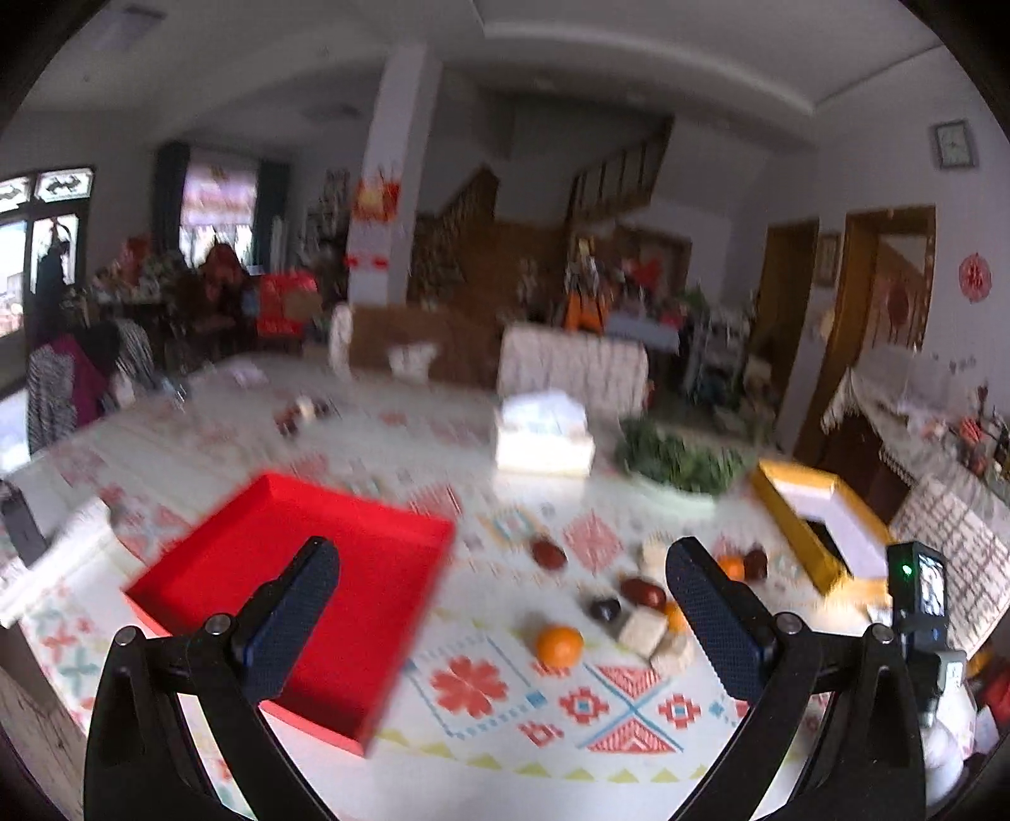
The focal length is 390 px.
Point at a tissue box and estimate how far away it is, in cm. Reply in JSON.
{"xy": [521, 448], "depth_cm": 53.2}
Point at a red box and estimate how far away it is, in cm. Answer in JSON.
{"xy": [394, 554], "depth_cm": 36.1}
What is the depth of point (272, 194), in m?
4.686
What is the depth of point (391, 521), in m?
0.373
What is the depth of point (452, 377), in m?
1.059
